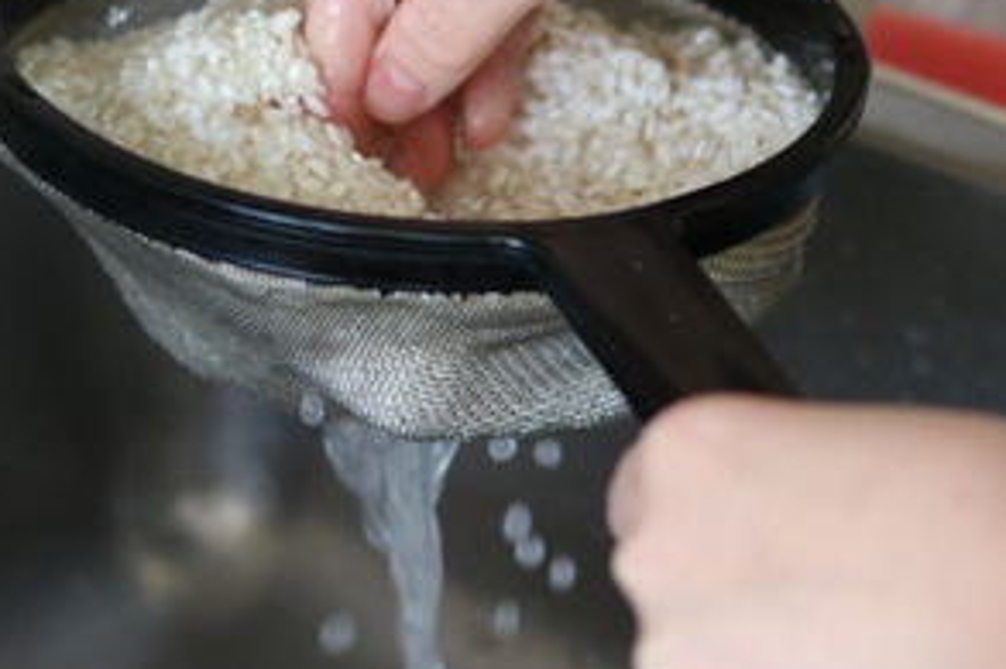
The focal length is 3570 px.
<question>What's the end-to-end length of the white rice located at (540,162)?
[A] 0.063 metres [B] 0.089 metres [C] 0.177 metres [D] 0.125 metres</question>
<answer>C</answer>
<question>Roughly how far is the black sieve located at (386,269) from the strainer mesh located at (386,331) in the actual scene?
[A] 0.066 metres [B] 0.040 metres [C] 0.107 metres [D] 0.174 metres</question>
<answer>B</answer>
